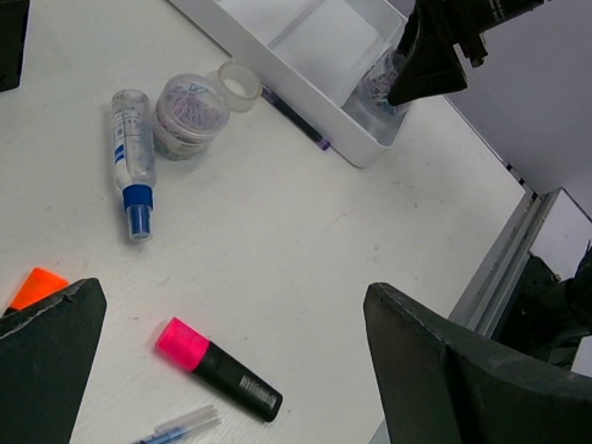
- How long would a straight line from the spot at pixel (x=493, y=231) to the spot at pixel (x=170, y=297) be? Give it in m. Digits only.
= 0.450
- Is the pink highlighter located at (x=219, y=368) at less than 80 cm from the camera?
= Yep
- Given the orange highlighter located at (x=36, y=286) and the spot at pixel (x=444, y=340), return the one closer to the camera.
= spot at pixel (x=444, y=340)
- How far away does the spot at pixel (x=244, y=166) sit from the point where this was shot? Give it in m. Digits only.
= 0.461
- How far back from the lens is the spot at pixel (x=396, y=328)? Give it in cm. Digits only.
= 12.0
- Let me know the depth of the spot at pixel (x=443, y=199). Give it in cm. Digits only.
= 61.4
